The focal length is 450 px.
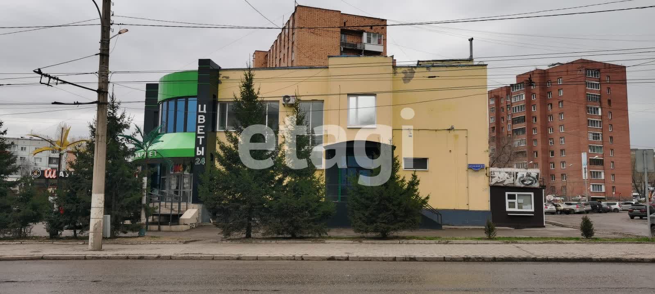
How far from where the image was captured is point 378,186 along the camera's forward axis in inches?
632

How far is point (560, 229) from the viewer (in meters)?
24.3

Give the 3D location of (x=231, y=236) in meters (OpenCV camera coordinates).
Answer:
(-3.83, 3.56, 17.91)

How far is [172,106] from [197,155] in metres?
4.00

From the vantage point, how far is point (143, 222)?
19.4 meters

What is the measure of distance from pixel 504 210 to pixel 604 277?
1633cm

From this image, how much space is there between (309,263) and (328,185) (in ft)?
37.6

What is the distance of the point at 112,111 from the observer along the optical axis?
17359 mm

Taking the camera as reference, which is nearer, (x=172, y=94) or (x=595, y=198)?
(x=172, y=94)

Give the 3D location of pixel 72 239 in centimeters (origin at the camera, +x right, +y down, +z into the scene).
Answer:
(-969, 351, 1714)

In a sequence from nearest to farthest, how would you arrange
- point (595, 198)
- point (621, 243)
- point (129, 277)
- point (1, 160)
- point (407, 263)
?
1. point (129, 277)
2. point (407, 263)
3. point (621, 243)
4. point (1, 160)
5. point (595, 198)

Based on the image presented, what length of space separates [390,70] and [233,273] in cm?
1742

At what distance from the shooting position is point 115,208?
16.9 metres

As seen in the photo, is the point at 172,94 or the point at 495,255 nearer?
the point at 495,255

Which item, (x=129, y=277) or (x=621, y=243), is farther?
(x=621, y=243)

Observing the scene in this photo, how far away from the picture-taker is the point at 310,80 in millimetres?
25859

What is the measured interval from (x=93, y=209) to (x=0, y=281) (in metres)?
5.42

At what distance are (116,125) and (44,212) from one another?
13.6 feet

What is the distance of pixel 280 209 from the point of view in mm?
16219

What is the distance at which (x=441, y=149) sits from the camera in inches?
991

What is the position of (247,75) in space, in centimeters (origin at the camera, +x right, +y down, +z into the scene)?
(-325, -289, 1831)

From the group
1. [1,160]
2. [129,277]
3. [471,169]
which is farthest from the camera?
[471,169]

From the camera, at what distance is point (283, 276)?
9492 mm
